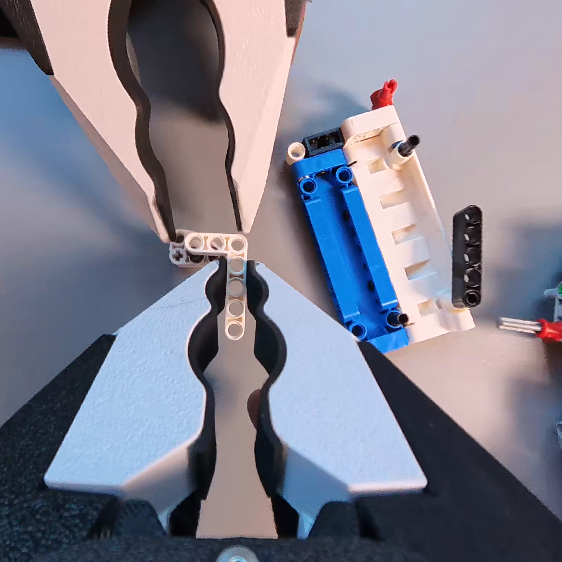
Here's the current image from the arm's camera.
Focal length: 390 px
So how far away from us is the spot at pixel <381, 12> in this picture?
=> 0.193 m
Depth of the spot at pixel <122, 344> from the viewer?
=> 0.089 m
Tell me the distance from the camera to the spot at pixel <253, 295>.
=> 0.125 m
